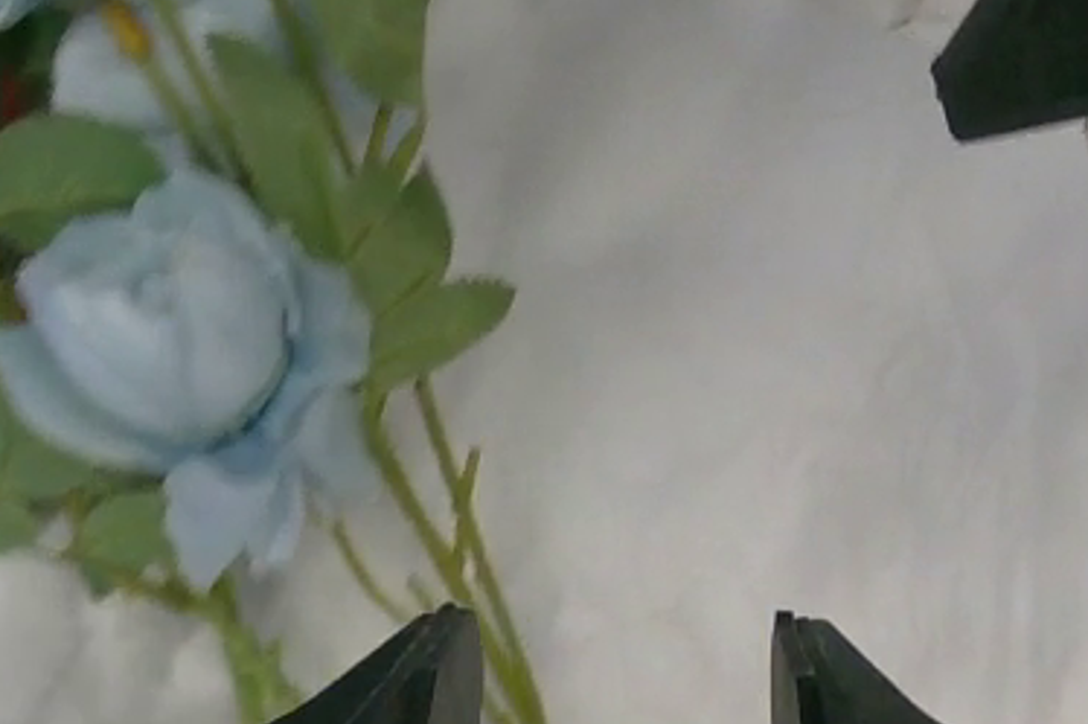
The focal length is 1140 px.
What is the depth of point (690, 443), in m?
0.292
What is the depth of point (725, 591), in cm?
29.9
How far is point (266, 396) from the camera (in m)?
0.185
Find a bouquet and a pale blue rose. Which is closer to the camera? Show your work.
Bouquet: pixel (88, 45), depth ≈ 18.8 cm
Pale blue rose: pixel (190, 350), depth ≈ 16.3 cm
Compare the depths: 16.3 < 18.8
Answer: pale blue rose
